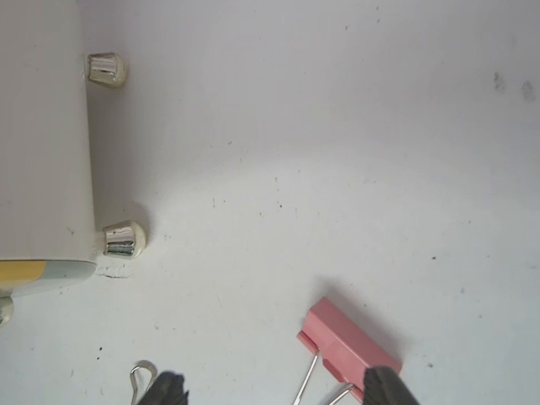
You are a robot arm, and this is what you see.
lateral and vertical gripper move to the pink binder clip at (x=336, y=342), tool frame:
right by 42 millimetres, down by 71 millimetres
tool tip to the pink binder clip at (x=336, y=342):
109 millimetres
